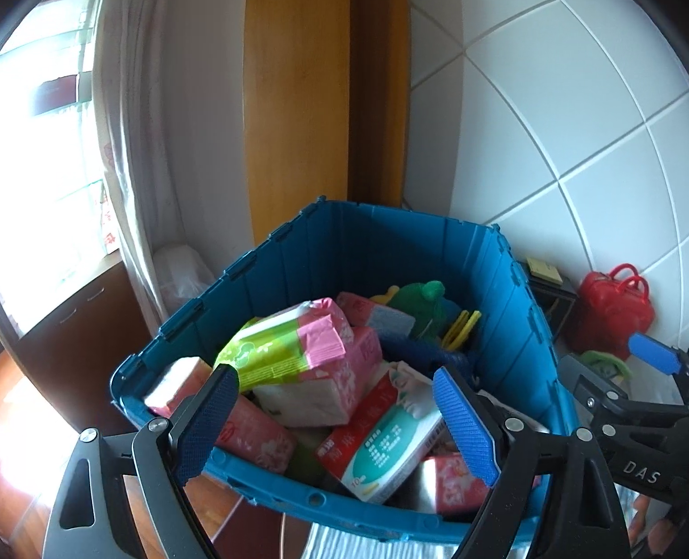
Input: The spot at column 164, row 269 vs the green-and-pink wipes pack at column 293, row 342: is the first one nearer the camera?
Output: no
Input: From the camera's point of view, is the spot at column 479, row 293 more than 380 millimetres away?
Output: yes
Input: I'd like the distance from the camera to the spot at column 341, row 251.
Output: approximately 64.9 centimetres
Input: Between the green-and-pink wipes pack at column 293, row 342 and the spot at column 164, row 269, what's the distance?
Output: approximately 100.6 centimetres
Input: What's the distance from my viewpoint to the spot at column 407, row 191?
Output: approximately 71.0 centimetres
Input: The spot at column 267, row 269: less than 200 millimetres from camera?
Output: no
